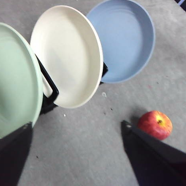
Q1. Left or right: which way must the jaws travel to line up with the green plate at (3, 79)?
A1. left

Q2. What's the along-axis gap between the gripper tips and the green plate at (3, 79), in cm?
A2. 22.3

